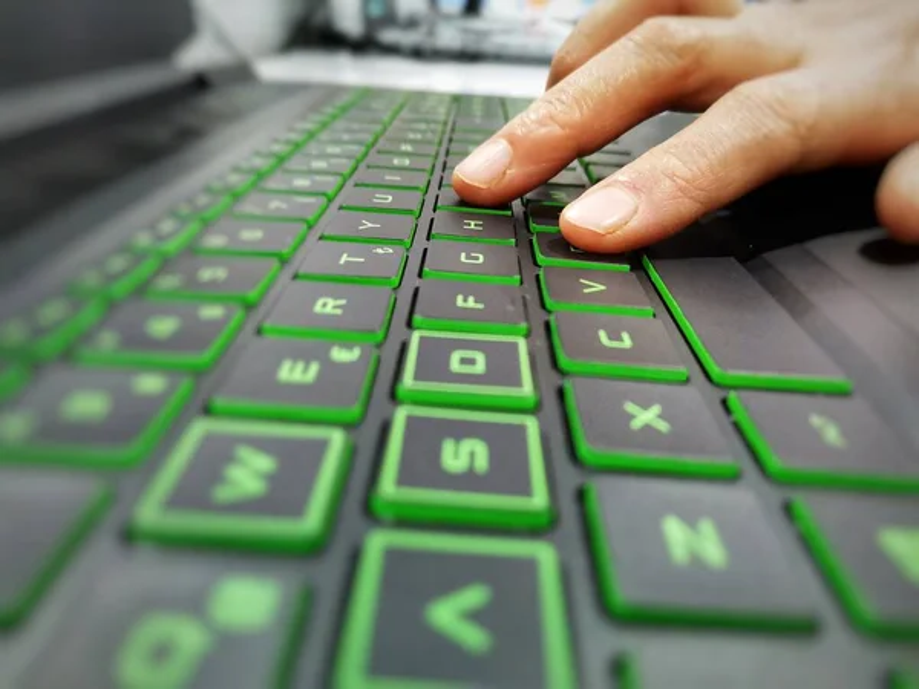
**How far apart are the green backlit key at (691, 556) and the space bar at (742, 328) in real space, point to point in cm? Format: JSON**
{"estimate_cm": 3.8}

